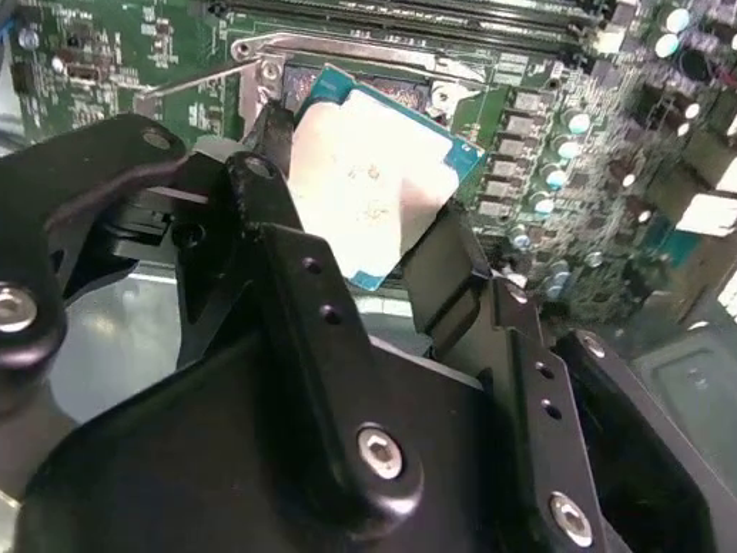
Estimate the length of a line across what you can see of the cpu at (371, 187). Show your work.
True size ≈ 4.3 cm
Edge pixels: (293, 137), (430, 225)
Size in pixels = √((430 - 293)² + (225 - 137)²) = 163 px
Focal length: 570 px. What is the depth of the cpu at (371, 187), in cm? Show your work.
Distance = focal length · true size / size in pixels = 570 · 4.3 / 163 = 15.0 cm
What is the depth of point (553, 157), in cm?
24.7
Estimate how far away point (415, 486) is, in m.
0.06
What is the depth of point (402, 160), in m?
0.14
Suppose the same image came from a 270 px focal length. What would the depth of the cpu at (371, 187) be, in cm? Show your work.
Distance = focal length · true size / size in pixels = 270 · 4.3 / 163 = 7.1 cm
